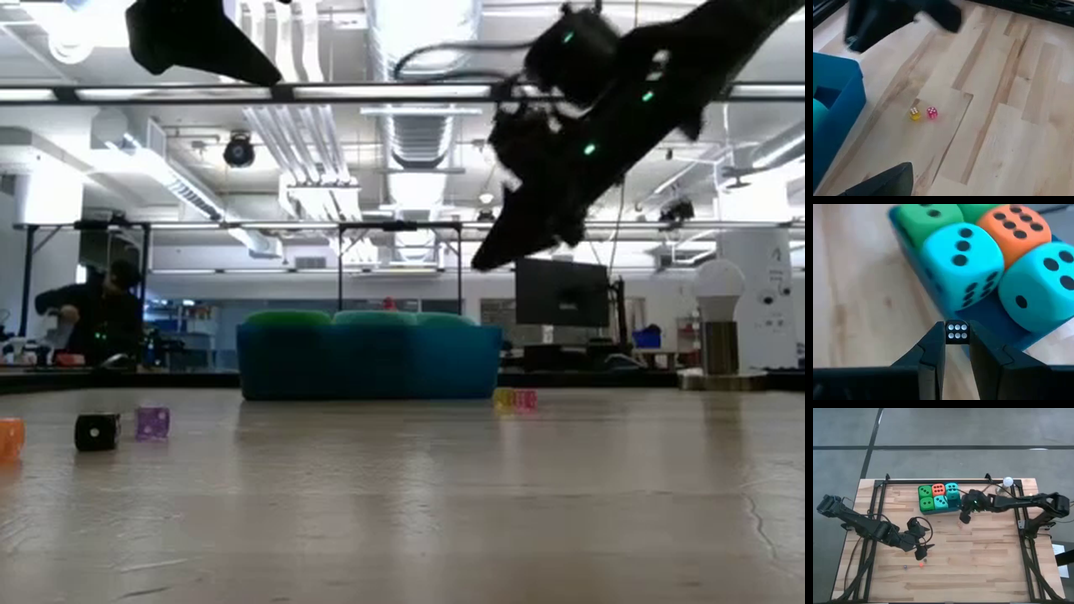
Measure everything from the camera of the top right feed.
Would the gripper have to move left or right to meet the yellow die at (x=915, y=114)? Left.
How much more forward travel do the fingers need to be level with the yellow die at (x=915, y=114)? 262 mm.
